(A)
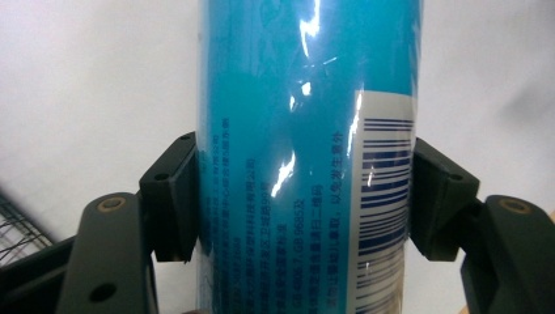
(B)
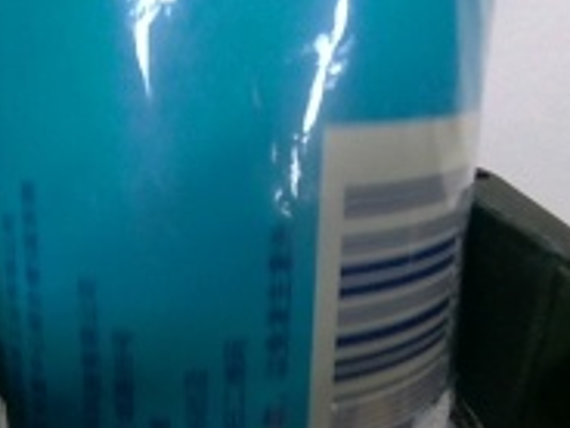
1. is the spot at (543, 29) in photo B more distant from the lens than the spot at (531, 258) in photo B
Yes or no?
yes
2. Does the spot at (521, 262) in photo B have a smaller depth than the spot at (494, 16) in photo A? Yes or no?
yes
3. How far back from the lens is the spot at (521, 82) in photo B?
8.4 inches
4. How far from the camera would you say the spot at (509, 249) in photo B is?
3.6 inches
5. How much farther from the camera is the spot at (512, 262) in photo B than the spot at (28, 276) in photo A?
1.1 inches
